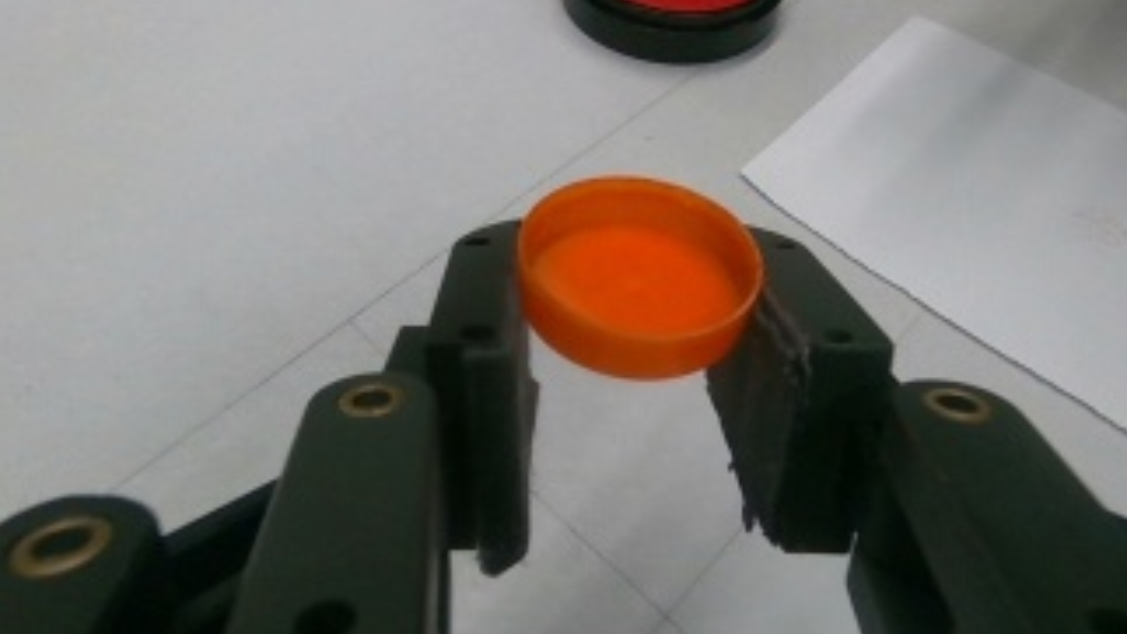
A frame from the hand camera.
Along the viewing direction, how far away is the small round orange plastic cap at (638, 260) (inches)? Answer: The small round orange plastic cap at (638, 260) sits about 4.2 inches away.
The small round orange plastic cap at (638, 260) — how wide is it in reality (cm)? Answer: About 3.2 centimeters, judging by the image.
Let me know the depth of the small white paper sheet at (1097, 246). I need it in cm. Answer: The depth is 18.9 centimeters.
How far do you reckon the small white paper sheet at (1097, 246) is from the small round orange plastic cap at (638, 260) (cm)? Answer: I'd say 14.8 centimeters.
